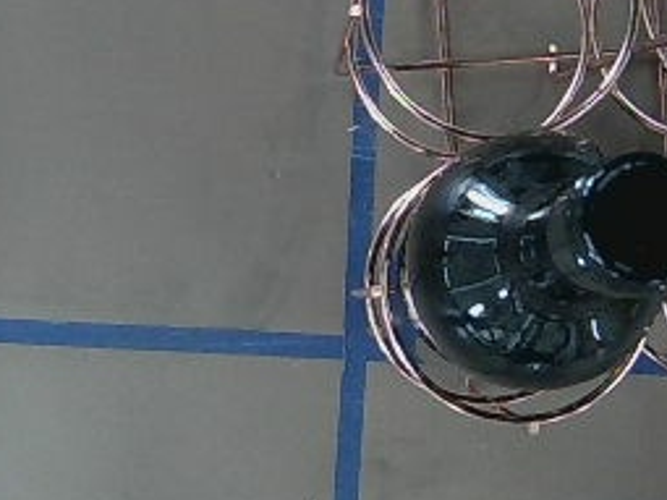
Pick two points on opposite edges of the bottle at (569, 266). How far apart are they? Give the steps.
True size ≈ 6.9 cm
Endpoints: (437, 178), (650, 320)
Apparent size = √((650 - 437)² + (320 - 178)²) = 256 px
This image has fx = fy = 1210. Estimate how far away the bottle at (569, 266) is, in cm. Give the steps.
Depth = focal length × true size / apparent size = 1210 × 6.9 / 256 = 32.6 cm
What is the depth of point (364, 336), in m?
0.48
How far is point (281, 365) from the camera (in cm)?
48.4
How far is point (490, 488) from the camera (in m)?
0.49
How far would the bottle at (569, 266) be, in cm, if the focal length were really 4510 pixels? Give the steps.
Depth = focal length × true size / apparent size = 4510 × 6.9 / 256 = 121.6 cm
